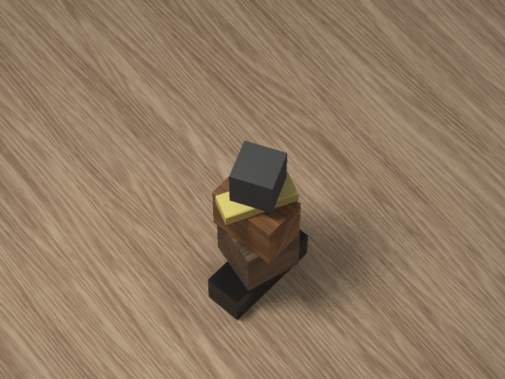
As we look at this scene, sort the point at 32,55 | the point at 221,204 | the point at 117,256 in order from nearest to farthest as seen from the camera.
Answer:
the point at 221,204 → the point at 117,256 → the point at 32,55

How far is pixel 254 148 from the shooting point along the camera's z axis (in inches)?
52.18

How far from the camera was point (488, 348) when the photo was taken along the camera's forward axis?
143.1 cm

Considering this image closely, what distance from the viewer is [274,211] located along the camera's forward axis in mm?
1351

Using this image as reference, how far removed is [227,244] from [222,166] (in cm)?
13.5

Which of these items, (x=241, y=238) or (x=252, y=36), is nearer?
(x=241, y=238)

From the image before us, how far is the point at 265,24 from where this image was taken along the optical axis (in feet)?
5.302

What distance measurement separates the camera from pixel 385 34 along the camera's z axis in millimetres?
1610

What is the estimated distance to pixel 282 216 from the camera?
4.424 feet

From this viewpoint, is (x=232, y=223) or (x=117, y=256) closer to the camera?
(x=232, y=223)

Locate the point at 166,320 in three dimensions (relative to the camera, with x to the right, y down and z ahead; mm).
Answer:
(-75, 114, 1446)

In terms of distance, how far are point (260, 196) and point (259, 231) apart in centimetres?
4.1

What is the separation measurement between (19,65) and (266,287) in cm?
34.1

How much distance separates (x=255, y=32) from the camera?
63.43 inches

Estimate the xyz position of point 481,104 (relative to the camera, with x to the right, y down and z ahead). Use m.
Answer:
(0.217, -0.080, 1.566)

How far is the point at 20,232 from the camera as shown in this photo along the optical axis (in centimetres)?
149.2

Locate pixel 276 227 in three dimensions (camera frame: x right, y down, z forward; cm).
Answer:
(2.0, 3.0, 134.3)

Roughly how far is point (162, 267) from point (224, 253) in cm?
6.7

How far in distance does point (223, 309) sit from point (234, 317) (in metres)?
0.013

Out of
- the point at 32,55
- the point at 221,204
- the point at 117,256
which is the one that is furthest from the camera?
the point at 32,55

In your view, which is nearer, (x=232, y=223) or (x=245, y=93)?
(x=232, y=223)

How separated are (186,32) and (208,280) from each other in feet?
0.965

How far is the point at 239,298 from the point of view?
142.1 cm
